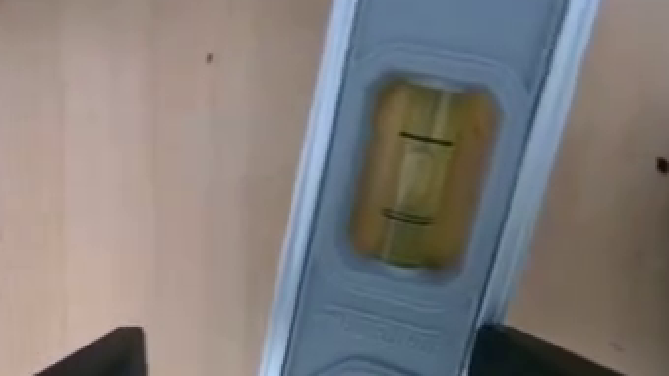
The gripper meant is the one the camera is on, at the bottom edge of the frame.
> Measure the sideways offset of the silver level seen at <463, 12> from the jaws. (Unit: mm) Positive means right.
19
